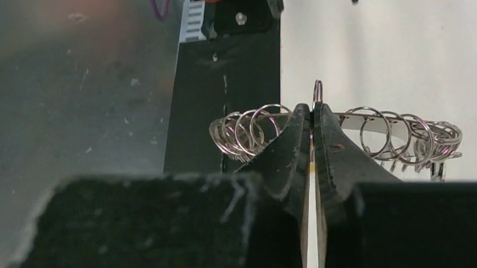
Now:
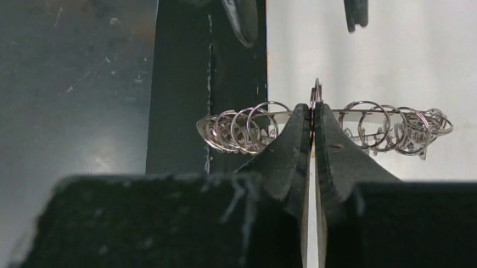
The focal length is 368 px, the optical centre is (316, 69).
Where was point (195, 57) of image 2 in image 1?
[210, 118]
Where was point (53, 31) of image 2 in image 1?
[78, 93]
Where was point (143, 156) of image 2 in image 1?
hidden
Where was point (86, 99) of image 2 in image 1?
[103, 160]
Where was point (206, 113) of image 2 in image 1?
hidden
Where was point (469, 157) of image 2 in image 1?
out of view
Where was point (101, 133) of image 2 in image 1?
hidden
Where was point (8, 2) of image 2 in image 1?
[41, 64]
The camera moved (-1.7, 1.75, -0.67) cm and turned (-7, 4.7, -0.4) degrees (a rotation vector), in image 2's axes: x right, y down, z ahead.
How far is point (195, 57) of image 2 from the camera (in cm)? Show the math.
In image 1: (210, 118)
Lens distortion: small
Without the rotation = (210, 118) rotated by (7, -4.7, 0.4) degrees = (177, 73)
Shift in x = 177 − 195 = -18 px
Pixels from centre = 177 − 316 = -139 px
Depth = (focal length × move right − pixels from centre × move ahead) ÷ shift = (368 × (-1.7) − (-139) × (-0.67)) ÷ (-18) = (-625.6 − 93.13) ÷ (-18) = -718.73 ÷ (-18) = 39.9 cm
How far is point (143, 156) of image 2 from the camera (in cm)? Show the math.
In image 1: hidden, so can't triangulate
Depth ≈ 37.4 cm
